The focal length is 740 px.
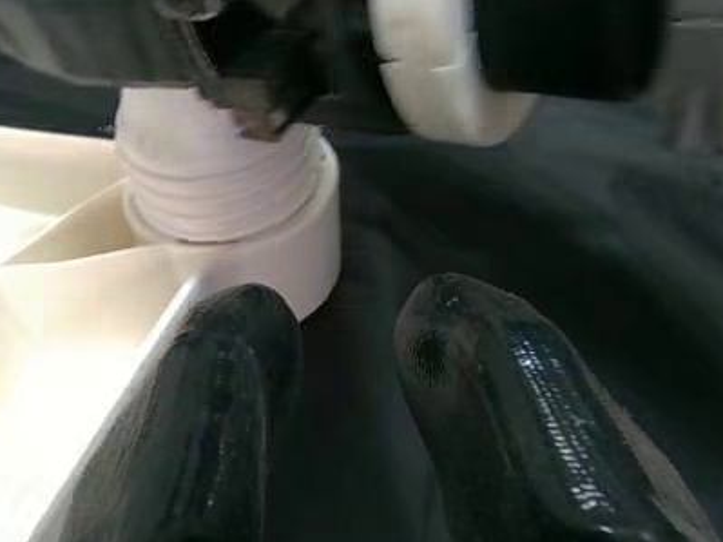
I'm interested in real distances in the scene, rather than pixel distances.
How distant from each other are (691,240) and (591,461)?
0.203m

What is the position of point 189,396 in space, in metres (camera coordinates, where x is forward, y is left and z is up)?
(0.069, 0.016, -0.012)

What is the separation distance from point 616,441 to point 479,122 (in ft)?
0.196

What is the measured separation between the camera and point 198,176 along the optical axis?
16.8 centimetres

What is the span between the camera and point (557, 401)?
68 millimetres

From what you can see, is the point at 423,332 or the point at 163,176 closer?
the point at 423,332

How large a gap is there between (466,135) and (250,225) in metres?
0.079

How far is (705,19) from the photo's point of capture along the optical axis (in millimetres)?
94

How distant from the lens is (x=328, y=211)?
19.4 cm

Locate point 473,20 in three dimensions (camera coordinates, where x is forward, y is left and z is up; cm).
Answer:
(9.9, -1.5, 3.3)

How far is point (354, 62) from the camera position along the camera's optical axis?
0.351ft

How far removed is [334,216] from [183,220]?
0.139 ft

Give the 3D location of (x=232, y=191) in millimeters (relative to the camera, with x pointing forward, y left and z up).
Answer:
(172, 30, 19)

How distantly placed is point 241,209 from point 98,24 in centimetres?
7.1

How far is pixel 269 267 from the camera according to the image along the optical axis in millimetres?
186

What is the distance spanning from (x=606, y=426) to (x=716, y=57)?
0.186 ft

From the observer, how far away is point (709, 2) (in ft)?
0.304

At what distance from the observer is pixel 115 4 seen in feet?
0.348

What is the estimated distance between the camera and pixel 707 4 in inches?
3.66
